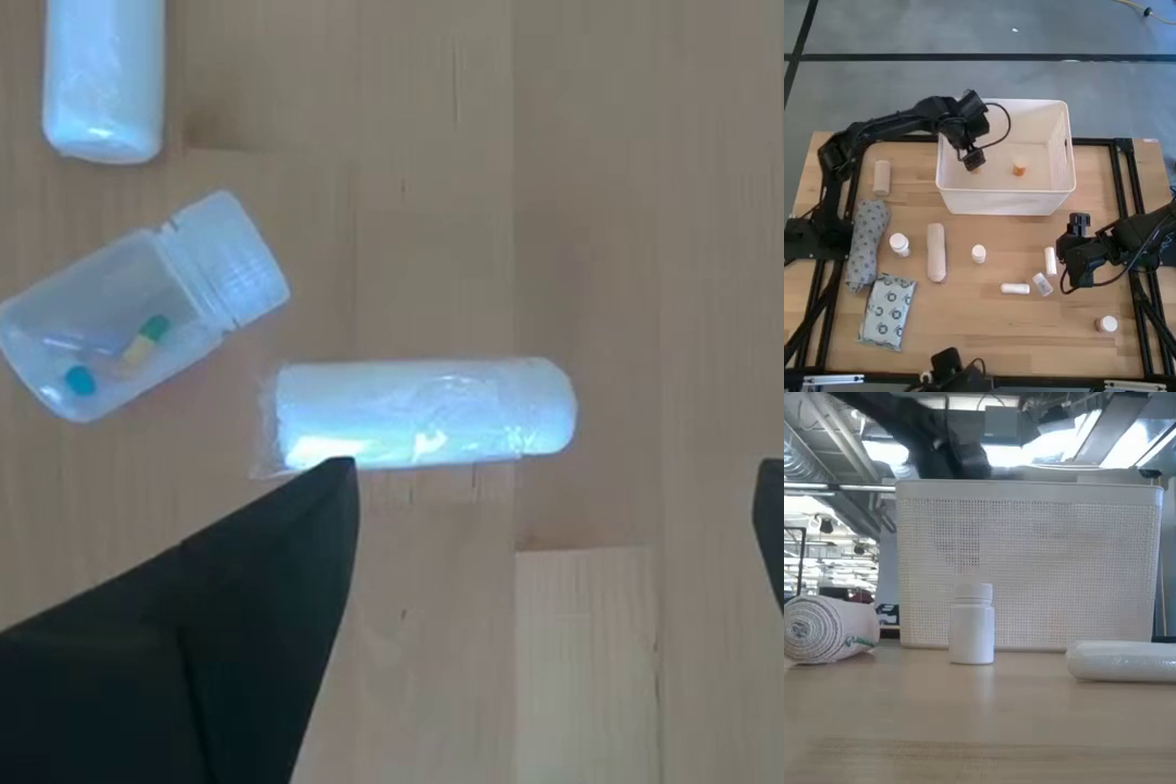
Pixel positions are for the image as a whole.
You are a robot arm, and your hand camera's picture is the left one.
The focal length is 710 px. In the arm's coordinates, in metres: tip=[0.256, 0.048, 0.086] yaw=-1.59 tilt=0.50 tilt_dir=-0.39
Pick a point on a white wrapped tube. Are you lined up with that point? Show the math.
White wrapped tube: at (423, 414)
Where the gripper would land: (455, 493)
Offset right in the image ≈ -0.011 m
Offset up in the image ≈ 0.021 m
Image right, in the arm's axes = (cos(yaw), sin(yaw)) = (cos(-1.59), sin(-1.59)) = (-0.019, -1.000)
Image up, in the arm's axes = (-sin(yaw), cos(yaw)) = (1.000, -0.019)
Move = offset right × image right + offset up × image up = -0.011 × (-0.019, -1.000) + 0.021 × (1.000, -0.019) = (0.021, 0.011) m
New position = tip + move = (0.256, 0.048) + (0.021, 0.011) = (0.277, 0.059) m
Length of the move = √(0.021² + 0.011²) = 0.024 m
Lined up (within 0.02 m)? 0.024 ≥ 0.02, so no
